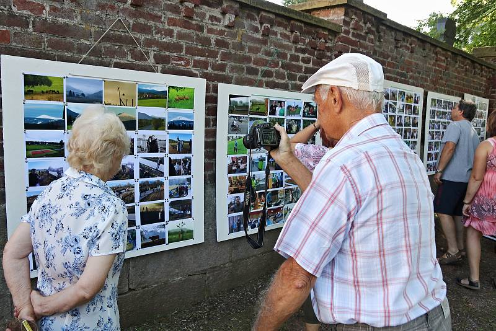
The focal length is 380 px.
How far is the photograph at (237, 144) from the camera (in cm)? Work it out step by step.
Edge pixels: (227, 149), (247, 149)
True size: about 19.1 cm
Apparent size = 247 - 227 = 20 px
Distance = focal length * true size / apparent size = 380 * 19.1 / 20 = 362.9 cm
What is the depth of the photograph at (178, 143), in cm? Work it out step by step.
Edge pixels: (168, 143), (192, 143)
True size: about 19.7 cm
Apparent size = 192 - 168 = 24 px
Distance = focal length * true size / apparent size = 380 * 19.7 / 24 = 311.9 cm
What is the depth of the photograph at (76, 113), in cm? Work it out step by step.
Edge pixels: (86, 103), (67, 129)
True size: about 21.4 cm
Apparent size = sqrt((86 - 67)^2 + (129 - 103)^2) = 32 px
Distance = focal length * true size / apparent size = 380 * 21.4 / 32 = 254.1 cm
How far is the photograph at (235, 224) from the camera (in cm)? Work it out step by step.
Edge pixels: (240, 214), (240, 236)
True size: about 21.0 cm
Apparent size = 236 - 214 = 22 px
Distance = focal length * true size / apparent size = 380 * 21.0 / 22 = 362.7 cm
